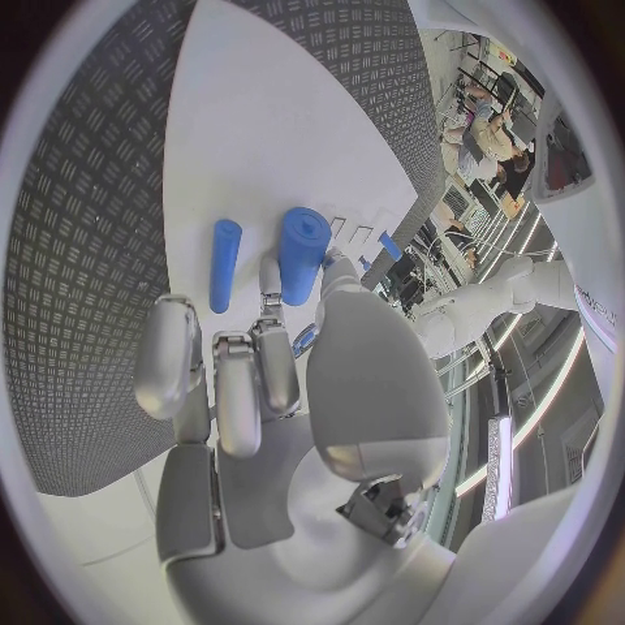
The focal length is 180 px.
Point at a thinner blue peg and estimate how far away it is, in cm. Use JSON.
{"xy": [224, 264], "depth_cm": 8.4}
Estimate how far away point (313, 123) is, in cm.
7.4
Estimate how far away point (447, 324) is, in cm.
30.4
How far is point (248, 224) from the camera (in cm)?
9.6
